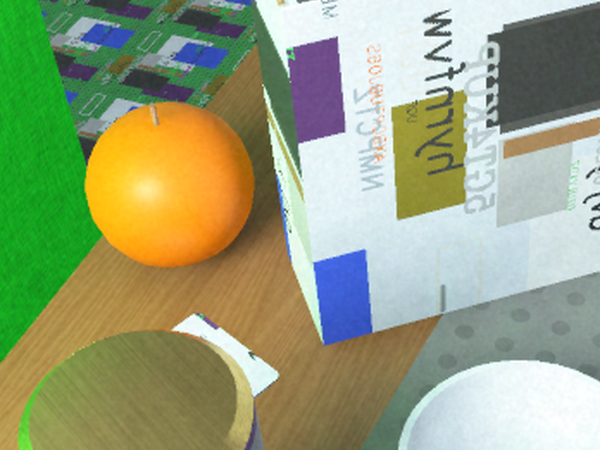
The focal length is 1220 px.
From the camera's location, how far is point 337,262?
0.47 m

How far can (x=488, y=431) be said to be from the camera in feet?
1.50

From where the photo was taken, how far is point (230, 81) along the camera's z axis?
25.54 inches

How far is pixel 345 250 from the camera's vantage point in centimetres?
47.2

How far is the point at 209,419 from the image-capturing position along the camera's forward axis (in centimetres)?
32.8

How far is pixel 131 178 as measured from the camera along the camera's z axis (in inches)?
19.91

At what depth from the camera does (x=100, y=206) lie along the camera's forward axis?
0.52m
